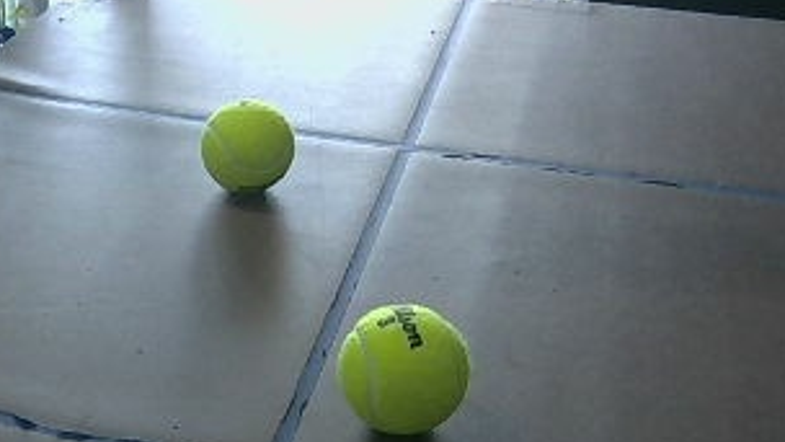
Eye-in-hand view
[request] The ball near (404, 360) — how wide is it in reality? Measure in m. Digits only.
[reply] 0.065
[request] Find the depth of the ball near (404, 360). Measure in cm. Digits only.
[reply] 60.2
